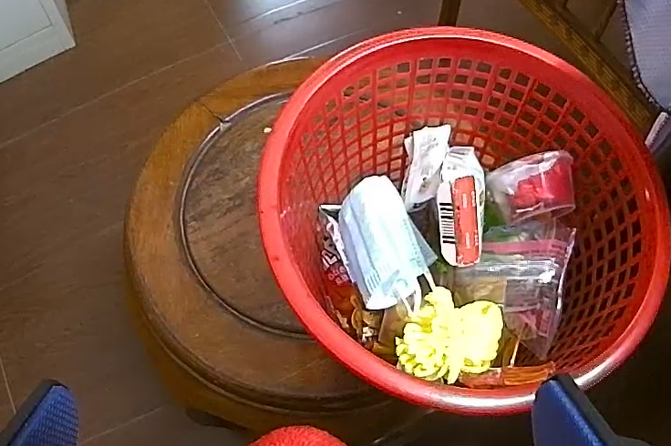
**Which vertical edge of the frame is not the closest one to the round wooden stool at column 196, row 280, left or right?**
Right

**Suppose the face mask at column 383, row 244 were placed in the round wooden stool at column 196, row 280's spot. Would it appear smaller in the camera image than it does now?**
Yes

**If a person looks straight into the lens, is the round wooden stool at column 196, row 280 on their right side relative to the face mask at column 383, row 244?**
Yes

**Suppose a robot must pull the red basket at column 624, row 189, not push it, so it lines up with the image centre. Which side of the red basket at column 624, row 189 should the gripper hold, left or right?**
Left

